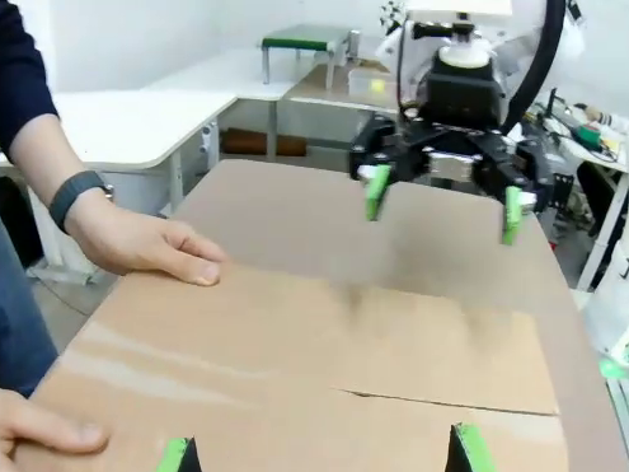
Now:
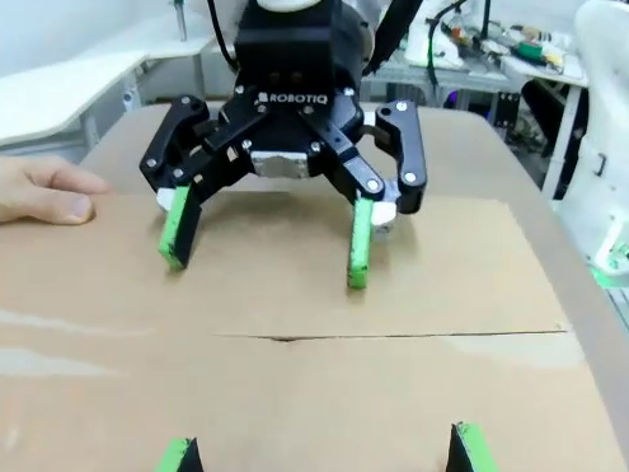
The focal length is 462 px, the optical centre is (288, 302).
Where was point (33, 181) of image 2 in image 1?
[168, 242]
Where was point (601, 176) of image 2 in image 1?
[626, 279]
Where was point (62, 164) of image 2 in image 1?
[190, 232]
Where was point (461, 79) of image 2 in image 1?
hidden
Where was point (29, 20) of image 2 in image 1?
[119, 38]
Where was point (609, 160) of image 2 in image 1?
out of view
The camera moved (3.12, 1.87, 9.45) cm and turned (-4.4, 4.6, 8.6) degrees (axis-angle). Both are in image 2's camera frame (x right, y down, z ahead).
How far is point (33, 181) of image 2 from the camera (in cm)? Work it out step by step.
Match in image 1: (168, 242)
Lens distortion: too large to triangulate
Depth by eye ≈ 27.9 cm
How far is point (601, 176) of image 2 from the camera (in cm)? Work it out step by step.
Match in image 1: (626, 279)
Lens distortion: too large to triangulate
Depth by eye ≈ 53.3 cm
